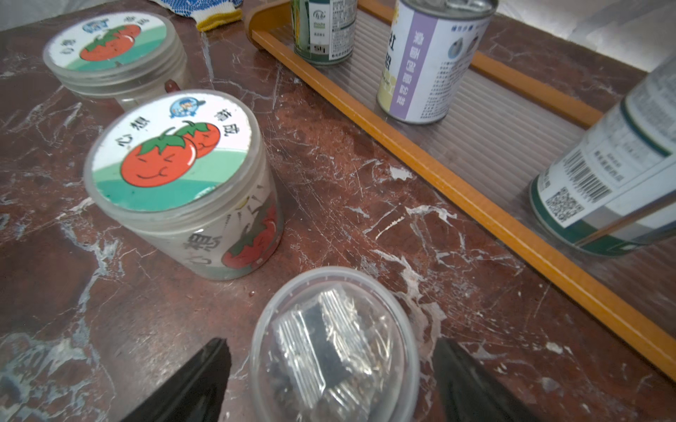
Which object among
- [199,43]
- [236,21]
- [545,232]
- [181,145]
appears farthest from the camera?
[236,21]

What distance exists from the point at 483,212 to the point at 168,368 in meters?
0.230

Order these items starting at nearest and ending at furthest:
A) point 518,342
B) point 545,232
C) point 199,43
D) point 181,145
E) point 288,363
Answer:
1. point 288,363
2. point 181,145
3. point 518,342
4. point 545,232
5. point 199,43

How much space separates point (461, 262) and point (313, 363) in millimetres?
137

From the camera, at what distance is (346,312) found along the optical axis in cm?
10.6

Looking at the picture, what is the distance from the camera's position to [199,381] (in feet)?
0.242

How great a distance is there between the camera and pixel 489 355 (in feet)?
0.493

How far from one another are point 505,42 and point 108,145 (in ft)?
1.543

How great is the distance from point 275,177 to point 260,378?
158mm

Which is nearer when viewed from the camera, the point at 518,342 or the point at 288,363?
the point at 288,363

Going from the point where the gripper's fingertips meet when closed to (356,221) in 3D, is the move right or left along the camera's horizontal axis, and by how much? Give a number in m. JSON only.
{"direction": "right", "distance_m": 0.021}

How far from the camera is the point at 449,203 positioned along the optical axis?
206mm

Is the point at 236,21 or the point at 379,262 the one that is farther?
the point at 236,21

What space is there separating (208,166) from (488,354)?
0.193 meters

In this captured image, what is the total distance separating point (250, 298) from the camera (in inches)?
6.51

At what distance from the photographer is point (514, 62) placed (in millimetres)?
316

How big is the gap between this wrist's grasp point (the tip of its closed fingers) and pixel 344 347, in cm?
0.8

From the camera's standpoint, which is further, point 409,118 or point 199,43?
point 199,43

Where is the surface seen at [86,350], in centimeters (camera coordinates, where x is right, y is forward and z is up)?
(-15.5, 15.0, -8.1)

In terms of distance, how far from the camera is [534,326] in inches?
6.25

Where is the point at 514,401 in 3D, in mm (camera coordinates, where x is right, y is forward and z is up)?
(48, 62, -46)

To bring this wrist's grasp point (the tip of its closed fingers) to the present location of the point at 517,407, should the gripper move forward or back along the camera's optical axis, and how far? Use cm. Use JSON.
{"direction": "back", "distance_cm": 3.5}

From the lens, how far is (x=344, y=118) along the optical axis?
259mm

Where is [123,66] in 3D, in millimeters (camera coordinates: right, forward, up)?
(-134, 154, 88)

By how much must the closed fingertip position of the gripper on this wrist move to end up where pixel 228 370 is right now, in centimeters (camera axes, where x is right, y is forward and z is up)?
(-4.2, 0.1, -0.9)

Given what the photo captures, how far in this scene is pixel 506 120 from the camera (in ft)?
0.841

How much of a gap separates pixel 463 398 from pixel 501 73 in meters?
0.334
